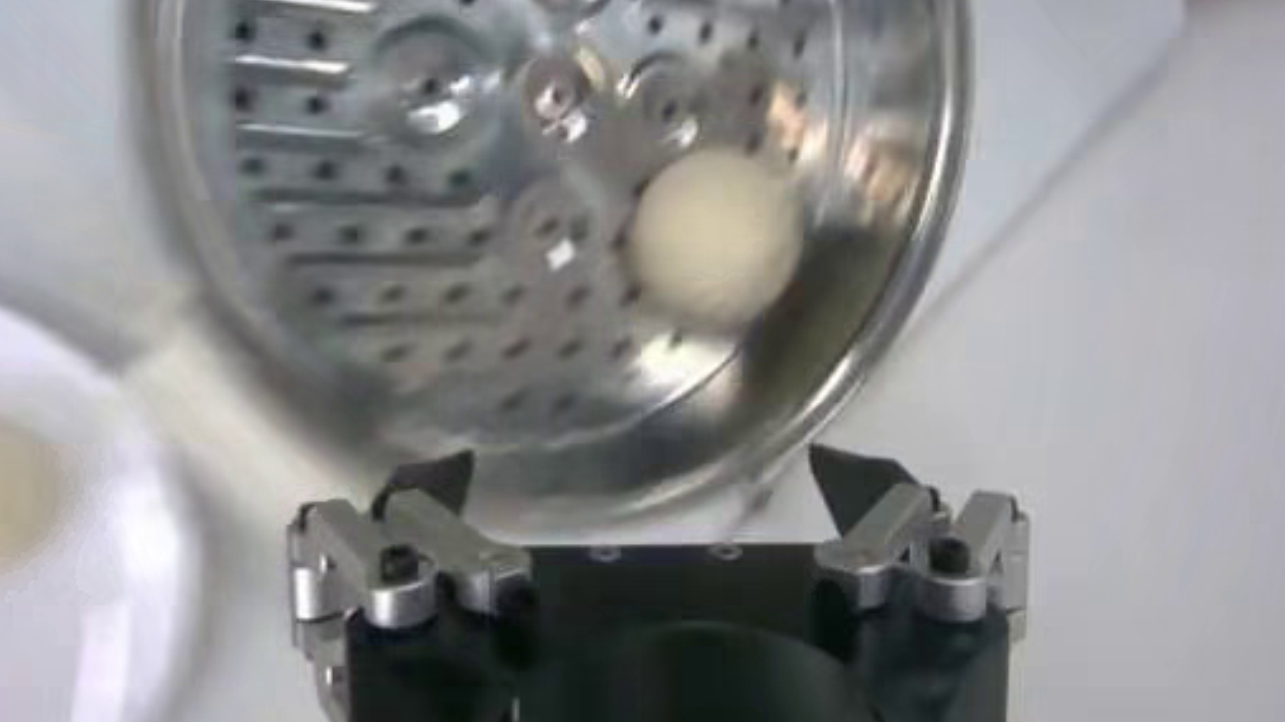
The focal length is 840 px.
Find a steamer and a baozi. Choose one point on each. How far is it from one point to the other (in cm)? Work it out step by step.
Steamer: at (427, 77), depth ≈ 31.4 cm
Baozi: at (716, 231), depth ≈ 33.3 cm
Difference in the image plane ≈ 12.5 cm
Depth difference = 33.3 - 31.4 = 1.9 cm
Total distance = √(difference in the image plane² + depth difference²) = √(12.5² + 1.9²) = 12.6 cm
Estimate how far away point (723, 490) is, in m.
0.319
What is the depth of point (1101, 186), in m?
0.636
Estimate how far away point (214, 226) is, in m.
0.285
